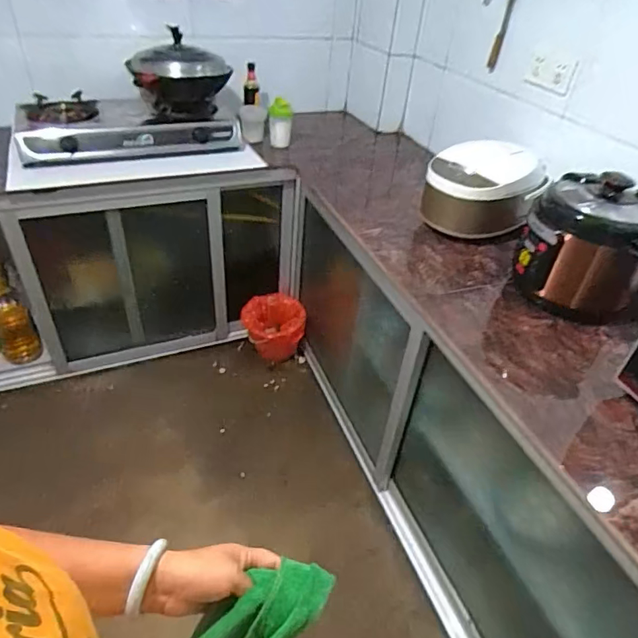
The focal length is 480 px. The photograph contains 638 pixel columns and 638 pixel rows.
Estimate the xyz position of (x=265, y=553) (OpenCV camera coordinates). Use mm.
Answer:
(-61, 263, 537)

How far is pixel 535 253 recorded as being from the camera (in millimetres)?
1049

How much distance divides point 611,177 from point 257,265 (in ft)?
4.312

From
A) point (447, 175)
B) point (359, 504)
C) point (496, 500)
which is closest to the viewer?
point (496, 500)

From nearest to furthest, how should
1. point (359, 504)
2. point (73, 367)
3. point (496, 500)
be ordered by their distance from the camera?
point (496, 500)
point (359, 504)
point (73, 367)

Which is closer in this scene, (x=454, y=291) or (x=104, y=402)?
(x=454, y=291)

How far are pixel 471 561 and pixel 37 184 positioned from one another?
1662 millimetres

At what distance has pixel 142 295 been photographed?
187.8 centimetres

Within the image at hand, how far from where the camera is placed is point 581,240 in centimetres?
98.4

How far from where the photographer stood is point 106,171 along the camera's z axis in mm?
1536

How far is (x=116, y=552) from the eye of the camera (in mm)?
462

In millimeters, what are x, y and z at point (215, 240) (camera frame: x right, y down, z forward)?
(-393, -298, 1816)

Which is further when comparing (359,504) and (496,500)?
(359,504)

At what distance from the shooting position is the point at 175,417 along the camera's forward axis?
6.140ft

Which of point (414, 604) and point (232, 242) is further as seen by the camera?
point (232, 242)

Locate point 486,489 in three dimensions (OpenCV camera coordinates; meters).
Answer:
(0.408, 0.414, 1.163)

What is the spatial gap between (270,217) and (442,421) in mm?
1045

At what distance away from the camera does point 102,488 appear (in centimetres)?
168.6

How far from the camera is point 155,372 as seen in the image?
1.951m

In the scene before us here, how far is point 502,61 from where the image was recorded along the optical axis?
1392mm

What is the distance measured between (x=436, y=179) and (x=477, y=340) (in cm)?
49.1

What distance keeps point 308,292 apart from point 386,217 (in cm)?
57.1

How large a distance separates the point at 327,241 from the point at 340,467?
0.827m
